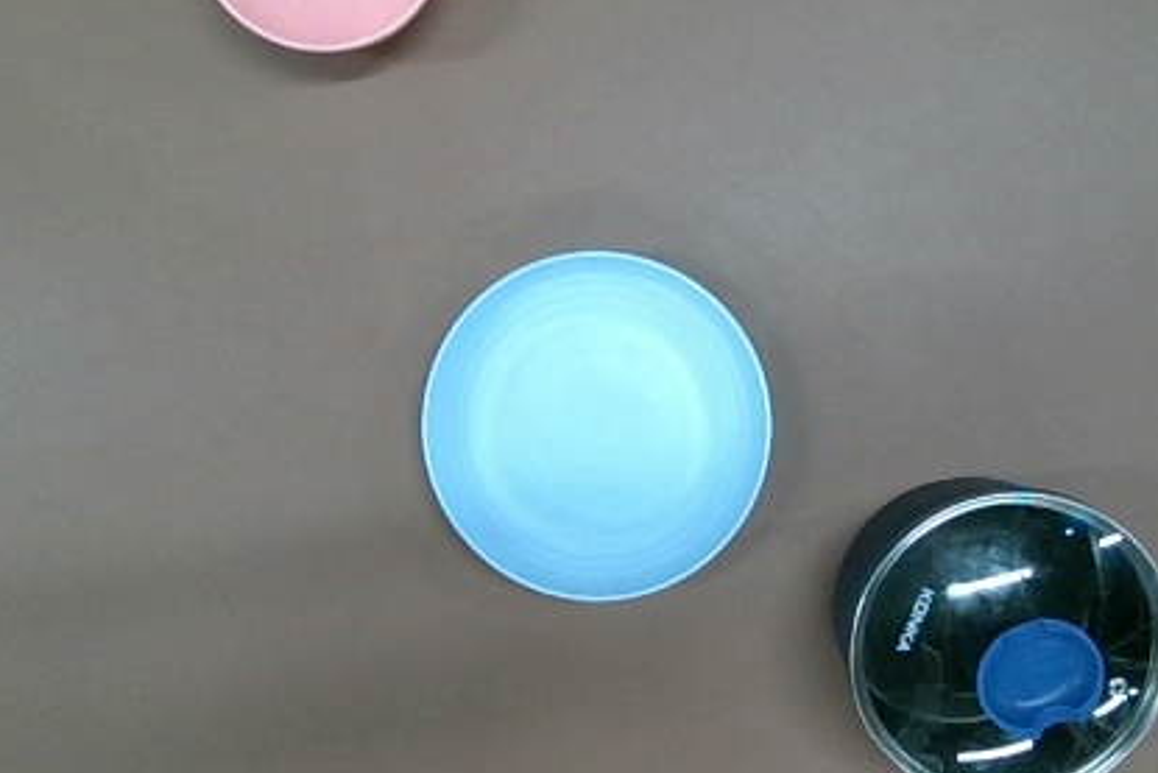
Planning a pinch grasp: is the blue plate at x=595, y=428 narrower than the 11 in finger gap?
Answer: yes
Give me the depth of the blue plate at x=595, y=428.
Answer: Looks like 0.636 m.
